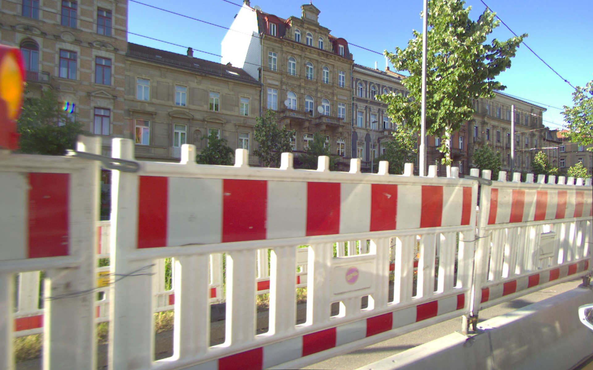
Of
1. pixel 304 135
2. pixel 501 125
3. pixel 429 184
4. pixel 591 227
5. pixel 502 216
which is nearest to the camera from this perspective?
pixel 502 216

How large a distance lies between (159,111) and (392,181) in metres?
29.1

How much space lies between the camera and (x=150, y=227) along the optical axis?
2979mm

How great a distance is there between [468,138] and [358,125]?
22847 mm

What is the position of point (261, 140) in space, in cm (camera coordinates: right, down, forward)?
(-182, -216, 1466)

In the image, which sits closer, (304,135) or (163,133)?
(163,133)

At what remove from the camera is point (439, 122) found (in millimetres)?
7042

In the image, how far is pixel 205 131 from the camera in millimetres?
28189

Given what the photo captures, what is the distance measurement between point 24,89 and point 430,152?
4472cm

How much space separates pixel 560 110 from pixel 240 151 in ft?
78.3

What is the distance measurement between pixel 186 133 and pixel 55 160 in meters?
9.68

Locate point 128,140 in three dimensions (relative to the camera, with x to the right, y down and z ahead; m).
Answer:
(-14.07, -3.72, 25.07)

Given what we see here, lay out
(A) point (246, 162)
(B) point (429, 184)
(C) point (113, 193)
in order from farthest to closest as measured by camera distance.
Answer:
(B) point (429, 184), (A) point (246, 162), (C) point (113, 193)

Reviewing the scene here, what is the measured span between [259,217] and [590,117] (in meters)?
13.8

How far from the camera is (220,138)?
77.5 feet

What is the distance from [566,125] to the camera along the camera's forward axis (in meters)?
12.4

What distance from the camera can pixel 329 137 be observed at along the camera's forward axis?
1402 inches

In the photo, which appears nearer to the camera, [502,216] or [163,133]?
[502,216]

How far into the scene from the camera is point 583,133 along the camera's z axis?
12.4m

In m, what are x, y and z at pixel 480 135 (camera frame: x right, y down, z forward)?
(30.50, -8.32, 51.08)

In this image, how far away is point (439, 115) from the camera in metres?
6.88

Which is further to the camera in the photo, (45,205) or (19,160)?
(19,160)

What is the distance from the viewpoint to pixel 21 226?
911 cm
